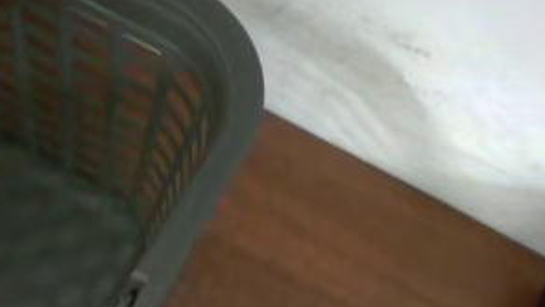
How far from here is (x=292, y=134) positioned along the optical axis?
64.5cm

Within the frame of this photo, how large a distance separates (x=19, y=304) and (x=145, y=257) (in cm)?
26.8

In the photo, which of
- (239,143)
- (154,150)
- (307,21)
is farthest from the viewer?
(307,21)

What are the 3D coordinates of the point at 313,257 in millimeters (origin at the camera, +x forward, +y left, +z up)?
(584, -40, -103)

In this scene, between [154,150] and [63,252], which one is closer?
[154,150]

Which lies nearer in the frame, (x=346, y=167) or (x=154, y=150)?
(x=154, y=150)

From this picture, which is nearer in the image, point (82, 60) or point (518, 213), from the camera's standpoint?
point (82, 60)

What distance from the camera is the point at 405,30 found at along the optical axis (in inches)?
19.45

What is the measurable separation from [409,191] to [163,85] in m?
0.36

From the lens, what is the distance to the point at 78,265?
0.50 metres

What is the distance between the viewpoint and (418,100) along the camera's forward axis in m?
0.55

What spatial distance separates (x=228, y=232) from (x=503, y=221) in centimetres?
29.2

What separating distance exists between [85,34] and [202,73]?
8.8 cm

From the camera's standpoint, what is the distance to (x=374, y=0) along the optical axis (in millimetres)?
485

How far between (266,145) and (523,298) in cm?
31.3

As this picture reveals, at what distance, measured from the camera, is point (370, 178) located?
64.2 centimetres

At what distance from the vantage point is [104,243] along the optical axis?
51.1cm

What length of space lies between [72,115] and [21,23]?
8.4 cm

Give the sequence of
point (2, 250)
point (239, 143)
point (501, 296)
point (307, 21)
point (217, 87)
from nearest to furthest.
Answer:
point (239, 143) → point (217, 87) → point (2, 250) → point (307, 21) → point (501, 296)

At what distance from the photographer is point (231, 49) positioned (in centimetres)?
32.1

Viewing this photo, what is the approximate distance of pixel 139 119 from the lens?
0.41 metres

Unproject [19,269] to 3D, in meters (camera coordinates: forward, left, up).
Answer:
(0.486, 0.208, -0.095)

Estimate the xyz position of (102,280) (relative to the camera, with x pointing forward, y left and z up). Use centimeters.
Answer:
(49.6, 14.3, -10.6)
